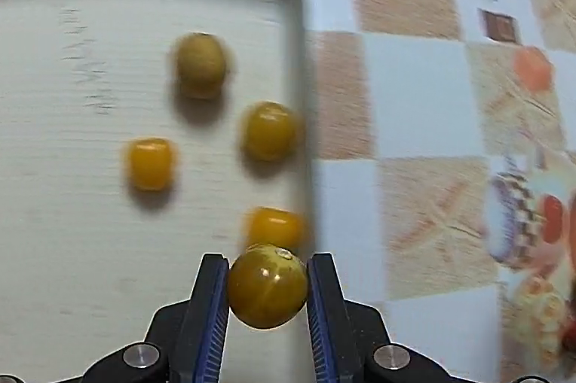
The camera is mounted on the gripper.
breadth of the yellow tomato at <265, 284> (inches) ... 0.8
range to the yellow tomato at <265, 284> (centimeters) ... 10.9
